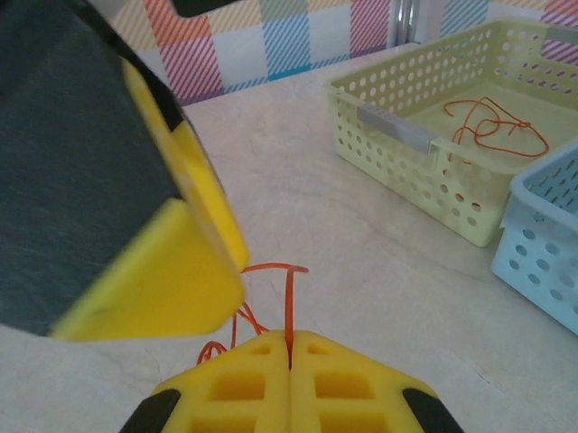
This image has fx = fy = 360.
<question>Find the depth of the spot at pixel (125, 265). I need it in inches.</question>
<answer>~2.4 inches.</answer>
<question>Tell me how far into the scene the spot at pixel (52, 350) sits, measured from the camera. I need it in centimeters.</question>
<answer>~25.5 centimeters.</answer>
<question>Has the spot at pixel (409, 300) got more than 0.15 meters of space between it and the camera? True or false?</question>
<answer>True.</answer>
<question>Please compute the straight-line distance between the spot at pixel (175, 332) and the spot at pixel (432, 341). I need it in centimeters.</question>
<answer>~20.5 centimeters.</answer>
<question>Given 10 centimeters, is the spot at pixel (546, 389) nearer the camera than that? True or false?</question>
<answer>False.</answer>
